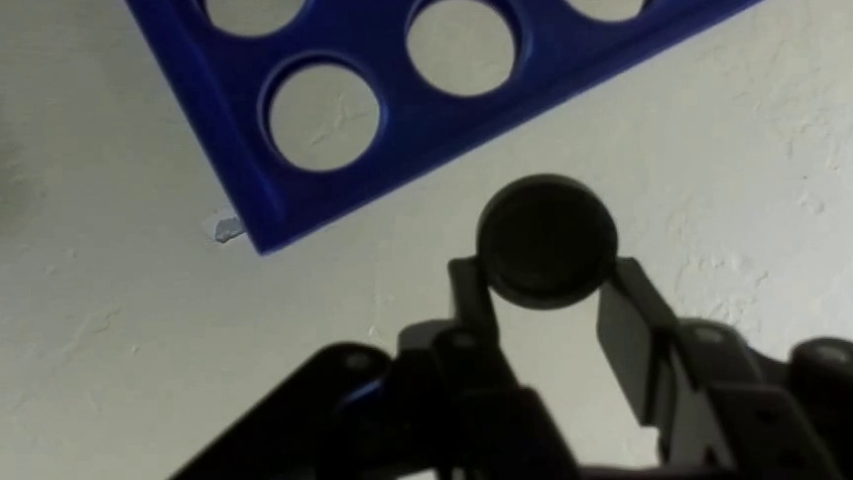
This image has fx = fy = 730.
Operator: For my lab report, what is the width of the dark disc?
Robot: 3.2 cm
